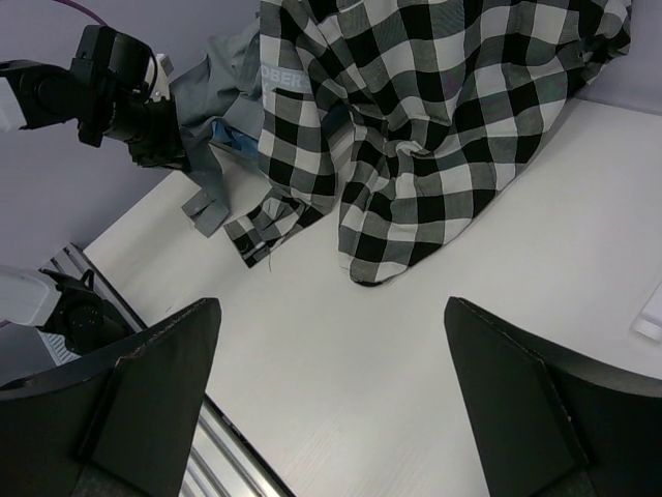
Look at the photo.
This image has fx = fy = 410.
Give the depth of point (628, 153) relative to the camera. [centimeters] 56.0cm
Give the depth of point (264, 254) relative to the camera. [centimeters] 63.9cm
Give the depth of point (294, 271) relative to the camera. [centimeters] 60.6cm
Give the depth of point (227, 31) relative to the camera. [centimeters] 82.4cm
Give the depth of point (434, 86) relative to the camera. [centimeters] 53.7cm
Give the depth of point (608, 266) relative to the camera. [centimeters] 48.0cm
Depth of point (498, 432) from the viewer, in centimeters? 10.3cm
